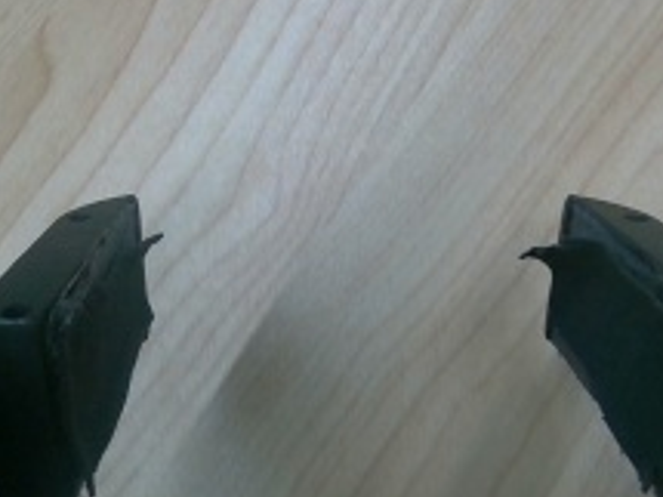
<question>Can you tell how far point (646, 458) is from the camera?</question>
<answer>3.2 inches.</answer>
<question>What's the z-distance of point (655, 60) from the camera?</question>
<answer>5.1 inches.</answer>
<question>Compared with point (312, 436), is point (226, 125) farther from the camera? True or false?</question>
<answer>True.</answer>
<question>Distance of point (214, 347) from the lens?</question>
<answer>4.9 inches.</answer>
